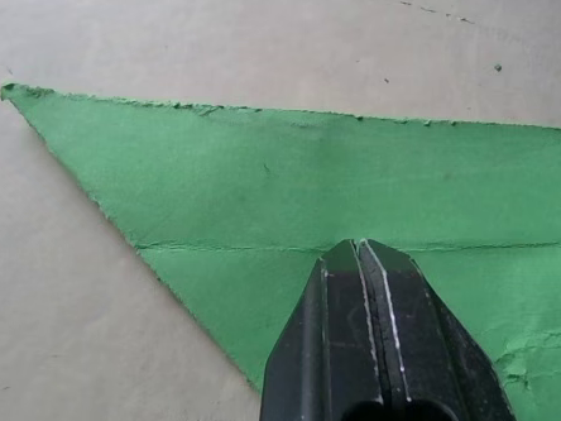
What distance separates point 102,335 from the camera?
0.095 meters

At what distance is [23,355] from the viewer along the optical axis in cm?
9.3

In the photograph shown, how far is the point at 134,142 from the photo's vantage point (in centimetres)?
11.0

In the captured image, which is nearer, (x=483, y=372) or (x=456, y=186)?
(x=483, y=372)

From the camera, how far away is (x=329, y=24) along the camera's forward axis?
0.423 feet

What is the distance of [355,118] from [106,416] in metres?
0.080

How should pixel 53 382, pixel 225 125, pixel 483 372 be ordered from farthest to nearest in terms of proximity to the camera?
1. pixel 225 125
2. pixel 53 382
3. pixel 483 372

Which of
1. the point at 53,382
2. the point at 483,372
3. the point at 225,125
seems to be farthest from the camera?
the point at 225,125

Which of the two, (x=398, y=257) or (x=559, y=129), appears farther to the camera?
(x=559, y=129)

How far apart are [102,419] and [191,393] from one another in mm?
16

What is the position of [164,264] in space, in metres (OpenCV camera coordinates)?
(-0.022, 0.010, 0.098)

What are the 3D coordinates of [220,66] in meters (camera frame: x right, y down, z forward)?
(-0.014, -0.034, 0.121)

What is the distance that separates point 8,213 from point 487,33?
0.408 ft

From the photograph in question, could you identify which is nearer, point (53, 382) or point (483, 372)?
point (483, 372)

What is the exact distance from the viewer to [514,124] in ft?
0.389

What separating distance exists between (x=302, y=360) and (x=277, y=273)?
0.118 feet

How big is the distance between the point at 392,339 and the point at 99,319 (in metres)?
0.059

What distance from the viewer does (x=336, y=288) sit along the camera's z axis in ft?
0.232

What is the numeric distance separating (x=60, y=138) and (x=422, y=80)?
0.086 m

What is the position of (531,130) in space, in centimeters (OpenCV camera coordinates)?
(6.1, -2.0, 11.8)

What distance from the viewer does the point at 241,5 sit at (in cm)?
13.2

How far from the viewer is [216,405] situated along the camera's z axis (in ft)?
0.294

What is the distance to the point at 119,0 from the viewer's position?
0.431 feet
